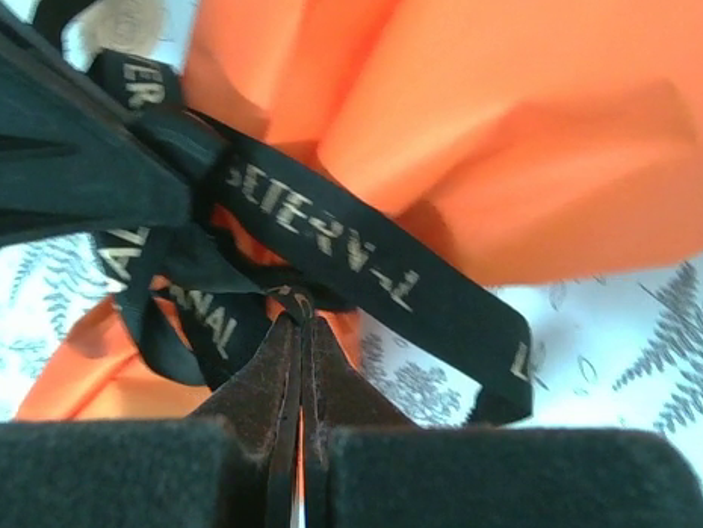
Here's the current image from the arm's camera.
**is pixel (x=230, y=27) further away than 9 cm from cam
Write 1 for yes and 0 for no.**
1

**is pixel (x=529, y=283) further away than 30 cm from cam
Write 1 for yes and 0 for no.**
0

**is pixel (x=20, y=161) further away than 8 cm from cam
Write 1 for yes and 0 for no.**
1

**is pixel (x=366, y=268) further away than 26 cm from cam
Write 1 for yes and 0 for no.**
0

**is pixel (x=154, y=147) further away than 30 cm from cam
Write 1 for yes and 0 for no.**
0

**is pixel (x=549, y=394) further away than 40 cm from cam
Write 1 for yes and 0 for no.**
0

